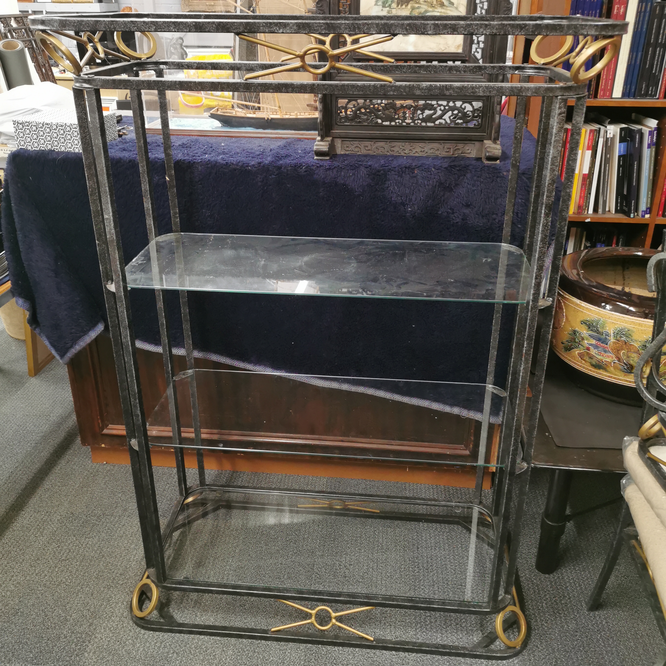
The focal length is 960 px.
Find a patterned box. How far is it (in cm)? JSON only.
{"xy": [56, 130], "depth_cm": 270.3}
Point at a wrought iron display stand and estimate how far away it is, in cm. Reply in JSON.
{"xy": [375, 256], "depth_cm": 251.9}
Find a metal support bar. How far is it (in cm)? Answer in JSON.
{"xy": [527, 345], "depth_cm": 228.8}
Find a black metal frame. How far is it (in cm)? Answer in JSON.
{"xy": [525, 316], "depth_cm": 234.4}
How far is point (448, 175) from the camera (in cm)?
261.3
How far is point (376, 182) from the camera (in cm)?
264.2
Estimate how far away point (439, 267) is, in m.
2.467
